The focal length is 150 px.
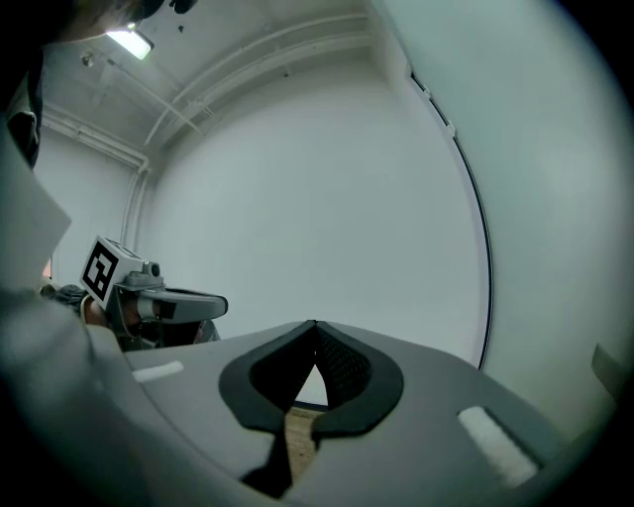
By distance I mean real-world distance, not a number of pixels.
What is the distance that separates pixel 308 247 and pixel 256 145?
985mm

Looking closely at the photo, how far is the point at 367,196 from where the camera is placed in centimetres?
78.5

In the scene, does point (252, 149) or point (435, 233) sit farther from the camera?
point (252, 149)

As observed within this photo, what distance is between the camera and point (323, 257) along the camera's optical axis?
81.9 cm

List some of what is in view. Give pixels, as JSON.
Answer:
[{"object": "ceiling lamp", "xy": [130, 43]}]

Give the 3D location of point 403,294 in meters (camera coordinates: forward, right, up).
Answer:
(0.689, 0.436, -0.222)

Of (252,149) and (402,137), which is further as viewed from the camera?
(252,149)

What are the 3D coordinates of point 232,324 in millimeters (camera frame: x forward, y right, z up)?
(934, -623, -531)

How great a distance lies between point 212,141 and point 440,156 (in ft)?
6.772

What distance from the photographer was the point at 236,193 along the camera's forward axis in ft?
3.347

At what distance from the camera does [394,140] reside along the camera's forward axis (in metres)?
0.762

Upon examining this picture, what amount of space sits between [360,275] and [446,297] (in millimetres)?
475

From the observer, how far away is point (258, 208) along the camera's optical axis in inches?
37.61

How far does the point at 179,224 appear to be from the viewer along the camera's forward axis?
119.3cm

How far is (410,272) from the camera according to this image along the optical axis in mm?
687

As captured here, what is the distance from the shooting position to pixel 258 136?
104.0 cm

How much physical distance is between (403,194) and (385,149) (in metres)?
0.330
